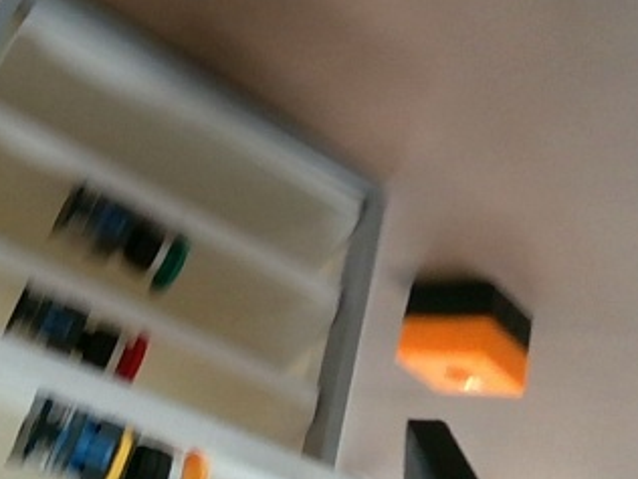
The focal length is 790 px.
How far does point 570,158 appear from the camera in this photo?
0.463 m

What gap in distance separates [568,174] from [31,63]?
1.051ft

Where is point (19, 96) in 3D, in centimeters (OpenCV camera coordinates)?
(-16.9, -8.0, 42.0)

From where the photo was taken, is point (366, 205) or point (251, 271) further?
point (366, 205)

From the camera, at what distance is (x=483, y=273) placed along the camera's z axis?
0.619 meters

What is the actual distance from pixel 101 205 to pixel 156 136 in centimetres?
6.0

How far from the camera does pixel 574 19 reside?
365mm

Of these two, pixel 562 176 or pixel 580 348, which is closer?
pixel 562 176

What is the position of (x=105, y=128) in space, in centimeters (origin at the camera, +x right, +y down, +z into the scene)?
(-12.9, -6.7, 46.0)

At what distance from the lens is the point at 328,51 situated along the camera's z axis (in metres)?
0.428

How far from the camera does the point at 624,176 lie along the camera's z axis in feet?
1.529

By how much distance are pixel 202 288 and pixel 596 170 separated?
23.9 cm

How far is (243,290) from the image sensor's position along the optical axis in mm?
486

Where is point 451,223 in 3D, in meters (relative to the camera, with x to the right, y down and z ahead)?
(0.091, -0.013, 0.564)

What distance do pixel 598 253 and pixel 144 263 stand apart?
0.991ft

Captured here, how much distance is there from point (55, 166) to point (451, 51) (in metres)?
0.225

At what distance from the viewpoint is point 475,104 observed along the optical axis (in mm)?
439

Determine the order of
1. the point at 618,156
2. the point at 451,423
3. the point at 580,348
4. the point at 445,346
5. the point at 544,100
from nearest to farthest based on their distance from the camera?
the point at 544,100
the point at 618,156
the point at 445,346
the point at 580,348
the point at 451,423

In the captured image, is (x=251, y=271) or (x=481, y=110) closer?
(x=481, y=110)

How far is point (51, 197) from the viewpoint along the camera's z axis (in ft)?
1.457

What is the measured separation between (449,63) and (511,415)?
23.10 inches

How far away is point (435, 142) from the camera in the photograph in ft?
1.575

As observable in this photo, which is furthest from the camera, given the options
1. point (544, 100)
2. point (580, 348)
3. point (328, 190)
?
point (580, 348)
